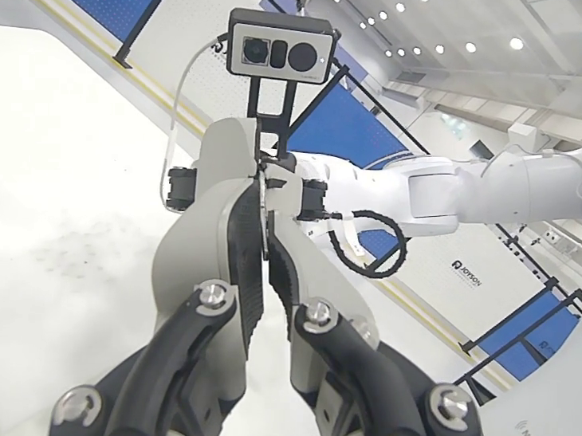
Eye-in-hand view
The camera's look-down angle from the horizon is 16°.
